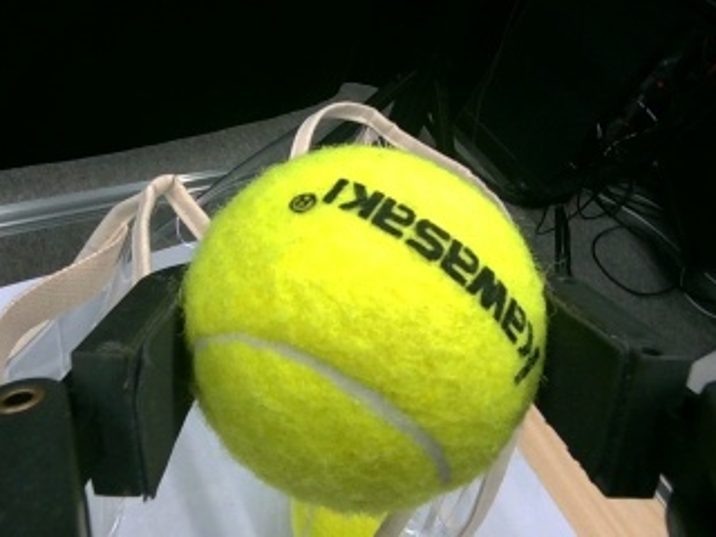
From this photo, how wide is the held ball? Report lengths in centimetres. About 6.1 centimeters
